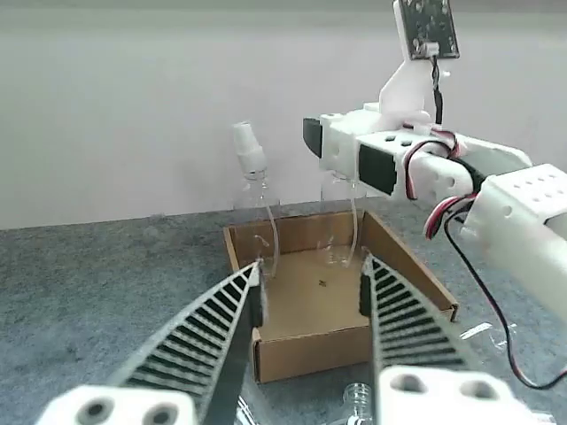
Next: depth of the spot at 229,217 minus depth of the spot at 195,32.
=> Approx. 7.1 centimetres
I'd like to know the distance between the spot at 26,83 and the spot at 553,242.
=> Approx. 45.7 centimetres
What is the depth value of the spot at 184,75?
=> Approx. 42.7 centimetres
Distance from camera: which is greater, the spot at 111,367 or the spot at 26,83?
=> The spot at 26,83
